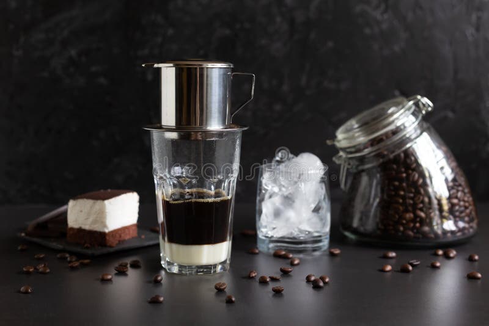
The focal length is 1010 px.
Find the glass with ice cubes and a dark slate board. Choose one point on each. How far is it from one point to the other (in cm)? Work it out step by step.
Glass with ice cubes: at (293, 204), depth ≈ 101.1 cm
Dark slate board: at (98, 249), depth ≈ 98.4 cm
Offset in the image plane ≈ 19.6 cm
Depth offset = 101.1 - 98.4 = 2.7 cm
Straight-line distance = √(offset in the image plane² + depth offset²) = √(19.6² + 2.7²) = 19.8 cm
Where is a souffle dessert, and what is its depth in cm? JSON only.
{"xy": [102, 217], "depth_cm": 100.1}
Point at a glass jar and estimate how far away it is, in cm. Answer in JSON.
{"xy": [401, 178], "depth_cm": 100.9}
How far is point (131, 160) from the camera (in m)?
1.253
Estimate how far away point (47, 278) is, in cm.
92.2
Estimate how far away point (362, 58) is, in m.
1.245
